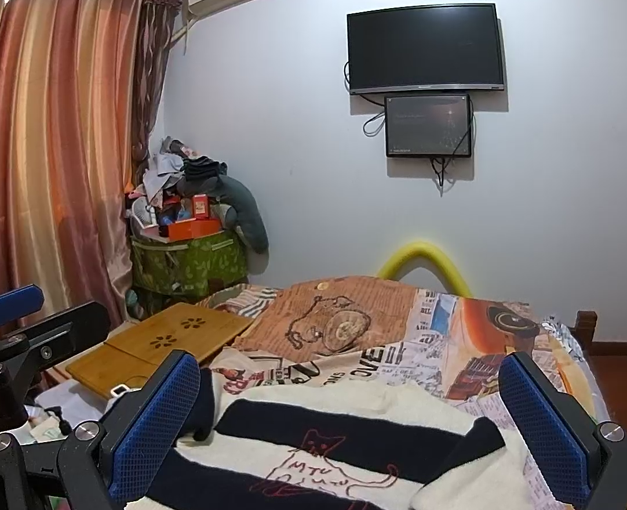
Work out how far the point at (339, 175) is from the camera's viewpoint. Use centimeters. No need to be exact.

177 centimeters

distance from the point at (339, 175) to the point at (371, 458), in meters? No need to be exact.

1.51 meters

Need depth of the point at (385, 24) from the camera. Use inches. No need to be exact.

56 inches

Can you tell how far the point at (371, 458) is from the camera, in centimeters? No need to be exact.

40 centimeters

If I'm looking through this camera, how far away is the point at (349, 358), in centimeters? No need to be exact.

69 centimeters

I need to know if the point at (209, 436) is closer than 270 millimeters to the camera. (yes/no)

no

